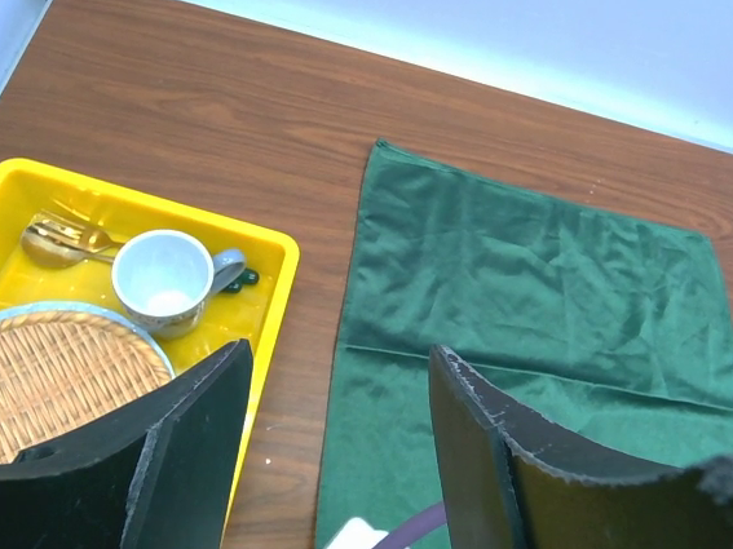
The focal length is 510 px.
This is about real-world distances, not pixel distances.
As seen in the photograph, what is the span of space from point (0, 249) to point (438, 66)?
1.776 ft

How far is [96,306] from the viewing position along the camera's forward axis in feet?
1.26

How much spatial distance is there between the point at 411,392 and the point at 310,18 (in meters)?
0.48

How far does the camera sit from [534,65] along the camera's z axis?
68.7 cm

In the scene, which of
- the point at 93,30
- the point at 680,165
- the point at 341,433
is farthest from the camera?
the point at 680,165

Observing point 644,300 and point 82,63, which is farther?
point 644,300

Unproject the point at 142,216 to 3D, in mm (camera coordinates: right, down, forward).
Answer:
(-187, -49, 420)

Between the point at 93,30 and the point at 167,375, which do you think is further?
the point at 93,30

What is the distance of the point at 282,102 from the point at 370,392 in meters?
0.34

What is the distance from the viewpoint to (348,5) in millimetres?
628

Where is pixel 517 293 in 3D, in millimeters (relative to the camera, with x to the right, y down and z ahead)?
(164, 21, 547)

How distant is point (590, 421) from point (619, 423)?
0.04 m

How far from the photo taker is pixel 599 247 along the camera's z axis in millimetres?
609

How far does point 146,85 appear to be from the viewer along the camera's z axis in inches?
21.05

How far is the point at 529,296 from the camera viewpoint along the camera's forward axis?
54.9 cm

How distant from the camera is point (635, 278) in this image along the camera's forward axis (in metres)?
0.60

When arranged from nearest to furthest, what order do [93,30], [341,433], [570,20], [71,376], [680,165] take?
[71,376]
[341,433]
[93,30]
[570,20]
[680,165]

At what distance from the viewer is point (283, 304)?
1.337 ft

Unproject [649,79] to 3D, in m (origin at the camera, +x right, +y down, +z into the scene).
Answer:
(0.397, -0.273, 0.697)

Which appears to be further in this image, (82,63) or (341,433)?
(82,63)

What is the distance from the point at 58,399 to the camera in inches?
14.10

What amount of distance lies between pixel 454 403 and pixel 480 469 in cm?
2.2

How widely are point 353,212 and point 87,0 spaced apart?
1.287 ft
